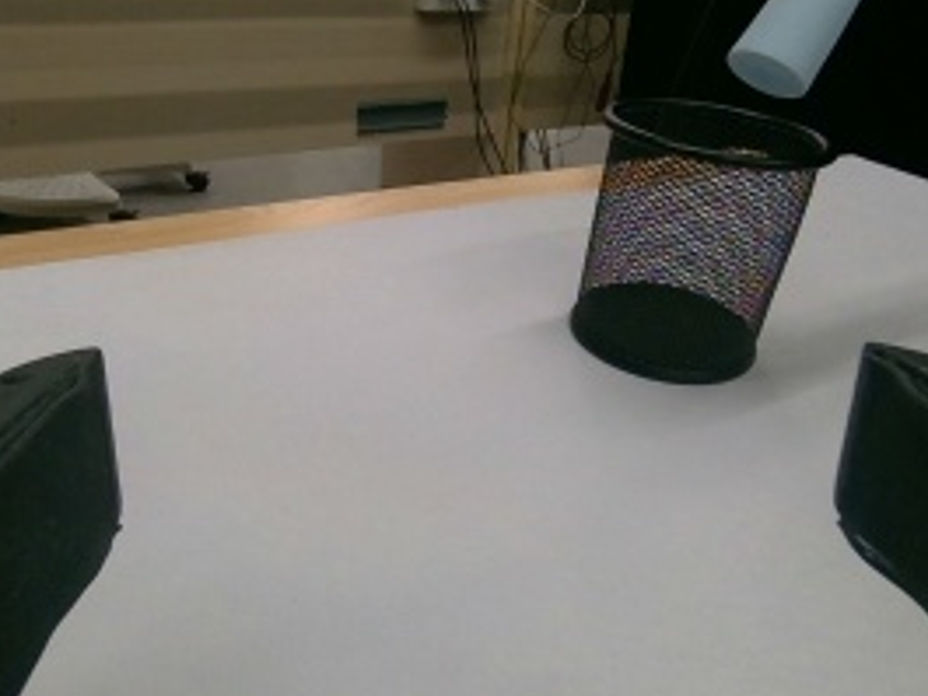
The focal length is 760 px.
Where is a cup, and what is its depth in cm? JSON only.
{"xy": [712, 162], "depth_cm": 27.3}
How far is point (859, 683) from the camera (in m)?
0.195
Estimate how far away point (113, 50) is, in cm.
127.7
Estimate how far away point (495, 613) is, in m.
0.208
